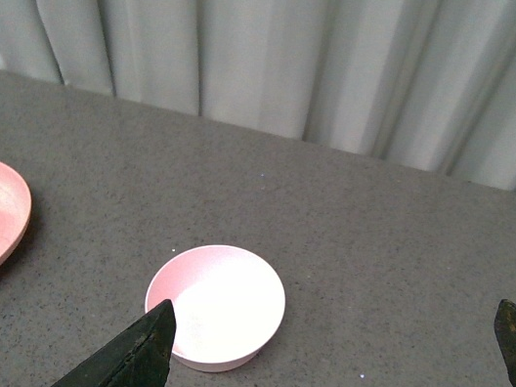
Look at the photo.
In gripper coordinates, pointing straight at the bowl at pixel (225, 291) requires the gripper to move down.
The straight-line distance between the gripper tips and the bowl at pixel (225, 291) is 315 mm.
